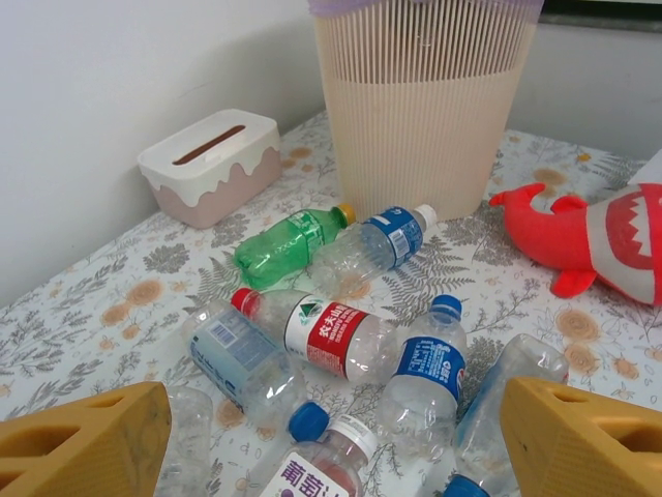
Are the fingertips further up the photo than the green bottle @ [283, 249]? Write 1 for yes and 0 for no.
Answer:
0
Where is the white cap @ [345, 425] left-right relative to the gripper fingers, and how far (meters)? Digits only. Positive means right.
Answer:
0.011
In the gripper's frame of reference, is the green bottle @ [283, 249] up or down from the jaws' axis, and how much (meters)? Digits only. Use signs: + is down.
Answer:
0.126
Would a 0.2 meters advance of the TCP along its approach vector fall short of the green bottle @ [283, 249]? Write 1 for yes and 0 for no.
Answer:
1
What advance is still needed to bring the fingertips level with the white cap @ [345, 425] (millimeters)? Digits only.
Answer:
156
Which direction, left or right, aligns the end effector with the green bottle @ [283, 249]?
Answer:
left
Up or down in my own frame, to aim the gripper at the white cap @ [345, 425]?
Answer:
down
